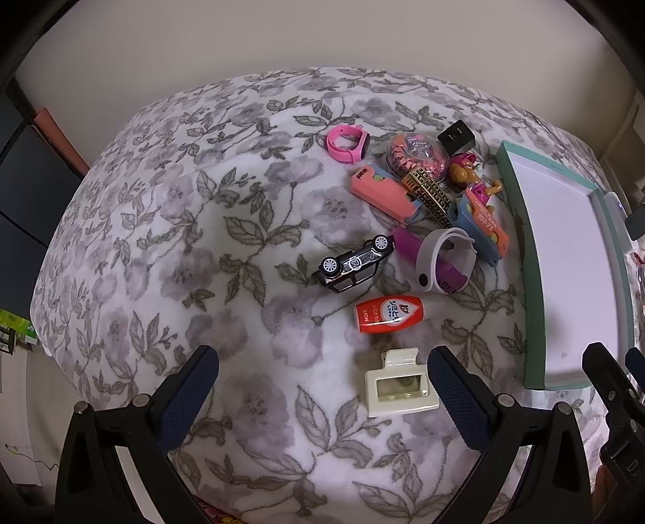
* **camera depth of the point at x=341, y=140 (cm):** 27.7
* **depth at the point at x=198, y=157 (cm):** 30.4
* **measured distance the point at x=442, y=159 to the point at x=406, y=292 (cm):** 15.1
